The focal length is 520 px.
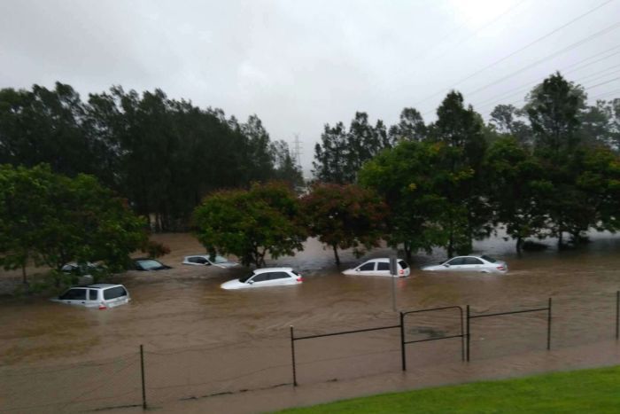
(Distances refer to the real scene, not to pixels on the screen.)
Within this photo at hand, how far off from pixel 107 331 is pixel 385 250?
23372 millimetres

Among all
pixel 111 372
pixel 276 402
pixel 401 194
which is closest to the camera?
pixel 276 402

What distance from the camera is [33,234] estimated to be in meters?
22.6

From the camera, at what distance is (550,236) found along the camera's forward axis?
32.7m

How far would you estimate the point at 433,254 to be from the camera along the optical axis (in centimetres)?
3428

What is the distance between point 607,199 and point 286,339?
25544 millimetres

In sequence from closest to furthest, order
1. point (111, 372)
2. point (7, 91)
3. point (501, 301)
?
point (111, 372)
point (501, 301)
point (7, 91)

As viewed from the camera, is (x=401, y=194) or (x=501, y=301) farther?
(x=401, y=194)

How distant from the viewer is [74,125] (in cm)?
5656

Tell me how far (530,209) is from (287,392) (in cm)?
2571

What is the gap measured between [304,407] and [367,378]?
2.36 m

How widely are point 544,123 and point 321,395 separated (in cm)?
3018

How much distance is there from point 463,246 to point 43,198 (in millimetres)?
22373

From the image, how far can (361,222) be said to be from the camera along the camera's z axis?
96.9 ft

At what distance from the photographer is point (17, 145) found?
53.3 meters

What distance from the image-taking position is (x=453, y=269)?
26031 millimetres

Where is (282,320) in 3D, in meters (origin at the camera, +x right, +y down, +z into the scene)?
(-0.95, 4.00, 18.44)

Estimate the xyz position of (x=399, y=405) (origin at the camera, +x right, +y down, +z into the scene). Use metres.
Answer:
(1.55, 3.41, 8.98)

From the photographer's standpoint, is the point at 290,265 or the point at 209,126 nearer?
the point at 290,265

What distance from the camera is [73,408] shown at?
10.4 metres

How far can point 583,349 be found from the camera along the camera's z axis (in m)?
13.2

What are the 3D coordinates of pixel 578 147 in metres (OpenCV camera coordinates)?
(17.00, -3.75, 33.03)

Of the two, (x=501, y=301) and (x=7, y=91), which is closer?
(x=501, y=301)
